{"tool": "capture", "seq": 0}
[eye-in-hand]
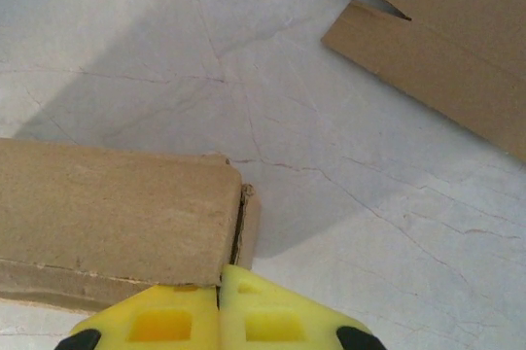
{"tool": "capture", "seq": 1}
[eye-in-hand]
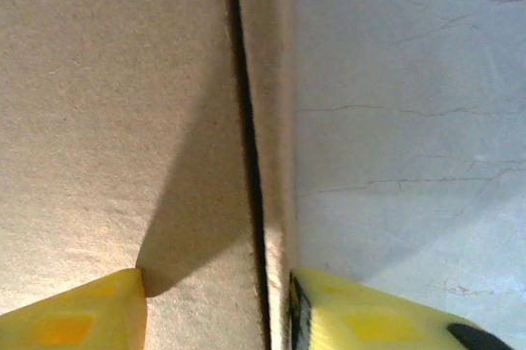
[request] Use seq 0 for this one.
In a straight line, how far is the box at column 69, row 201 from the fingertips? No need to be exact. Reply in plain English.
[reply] Estimated at 5 centimetres.
